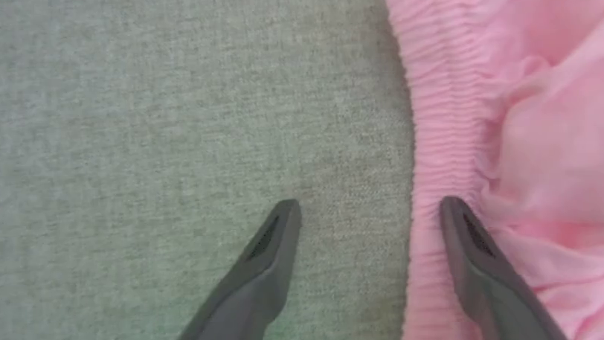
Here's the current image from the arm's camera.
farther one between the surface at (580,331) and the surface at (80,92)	The surface at (80,92).
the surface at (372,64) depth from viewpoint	0.110m.
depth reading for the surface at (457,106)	0.101m.
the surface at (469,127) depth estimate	0.100m.
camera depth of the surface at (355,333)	0.097m.
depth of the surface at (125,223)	0.115m.
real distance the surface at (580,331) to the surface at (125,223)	0.131m.
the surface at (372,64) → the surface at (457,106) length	0.029m.
